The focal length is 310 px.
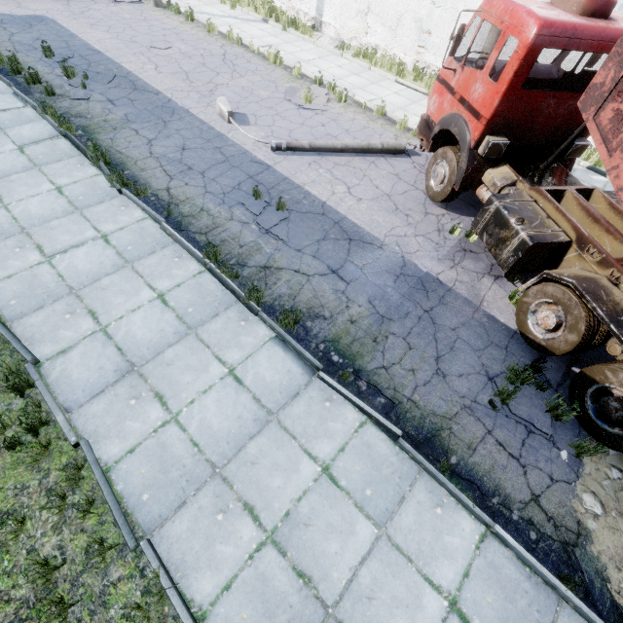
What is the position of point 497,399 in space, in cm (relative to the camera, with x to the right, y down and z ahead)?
(310, 146, 517)

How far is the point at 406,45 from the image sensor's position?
1362cm

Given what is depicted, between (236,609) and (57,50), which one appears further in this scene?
(57,50)

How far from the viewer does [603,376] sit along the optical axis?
462 centimetres

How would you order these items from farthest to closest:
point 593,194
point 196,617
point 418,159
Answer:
point 418,159
point 593,194
point 196,617

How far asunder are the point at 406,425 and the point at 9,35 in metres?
18.1

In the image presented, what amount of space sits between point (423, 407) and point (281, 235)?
174 inches

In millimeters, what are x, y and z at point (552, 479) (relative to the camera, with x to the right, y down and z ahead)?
(3511, 2447, 4539)

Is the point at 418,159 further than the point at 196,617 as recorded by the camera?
Yes

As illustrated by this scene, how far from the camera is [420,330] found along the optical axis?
5801mm

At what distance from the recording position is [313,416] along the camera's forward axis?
4660 mm

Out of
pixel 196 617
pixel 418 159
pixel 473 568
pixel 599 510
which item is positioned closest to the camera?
pixel 196 617

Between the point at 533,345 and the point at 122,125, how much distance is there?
37.3 feet

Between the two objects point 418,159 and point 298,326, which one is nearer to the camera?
point 298,326

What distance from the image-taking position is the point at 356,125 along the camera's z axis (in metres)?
10.3

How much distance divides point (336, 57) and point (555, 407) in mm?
15878

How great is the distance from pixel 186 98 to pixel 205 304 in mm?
8283

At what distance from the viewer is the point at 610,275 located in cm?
494

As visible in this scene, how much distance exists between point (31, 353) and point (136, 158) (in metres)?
5.53

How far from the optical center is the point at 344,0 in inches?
564

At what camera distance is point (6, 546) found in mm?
3441

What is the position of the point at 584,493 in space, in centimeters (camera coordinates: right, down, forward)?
(388, 258, 442)

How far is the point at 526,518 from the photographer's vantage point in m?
4.21
